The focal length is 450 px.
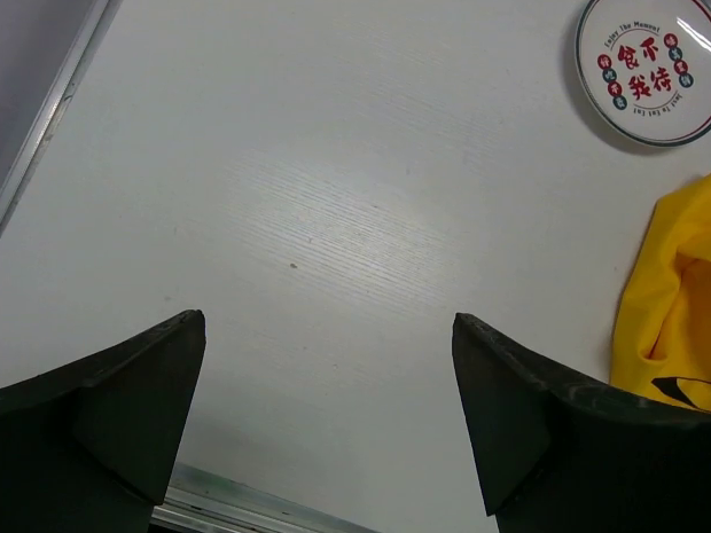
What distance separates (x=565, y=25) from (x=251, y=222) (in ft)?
1.371

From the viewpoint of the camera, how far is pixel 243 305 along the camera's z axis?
42.2cm

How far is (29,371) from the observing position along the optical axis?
385mm

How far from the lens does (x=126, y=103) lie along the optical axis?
420 mm

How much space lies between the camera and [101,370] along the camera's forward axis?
0.299ft

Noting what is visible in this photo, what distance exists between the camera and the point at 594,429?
65 millimetres

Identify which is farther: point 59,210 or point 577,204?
point 577,204

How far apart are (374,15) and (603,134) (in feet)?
0.937

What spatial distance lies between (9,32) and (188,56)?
0.151 m

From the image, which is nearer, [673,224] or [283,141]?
[283,141]

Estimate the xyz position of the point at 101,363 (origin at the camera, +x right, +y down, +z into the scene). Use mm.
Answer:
(-56, 21, 96)

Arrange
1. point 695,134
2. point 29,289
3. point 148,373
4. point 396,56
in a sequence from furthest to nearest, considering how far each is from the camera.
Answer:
point 695,134 → point 396,56 → point 29,289 → point 148,373

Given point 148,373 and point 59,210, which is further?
point 59,210

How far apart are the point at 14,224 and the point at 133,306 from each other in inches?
5.09

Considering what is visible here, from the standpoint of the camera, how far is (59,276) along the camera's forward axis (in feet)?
1.300

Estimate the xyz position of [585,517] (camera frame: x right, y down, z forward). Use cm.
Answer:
(3.6, 4.0, 7.1)

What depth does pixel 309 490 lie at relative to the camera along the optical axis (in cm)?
41.8

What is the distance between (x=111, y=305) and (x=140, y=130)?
0.167 m

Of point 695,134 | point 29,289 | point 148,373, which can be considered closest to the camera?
point 148,373

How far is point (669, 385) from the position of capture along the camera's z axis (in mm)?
482

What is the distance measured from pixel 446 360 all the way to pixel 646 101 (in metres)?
0.379

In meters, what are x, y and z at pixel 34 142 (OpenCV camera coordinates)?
(-0.296, -0.115, 0.405)

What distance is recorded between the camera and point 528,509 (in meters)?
0.089
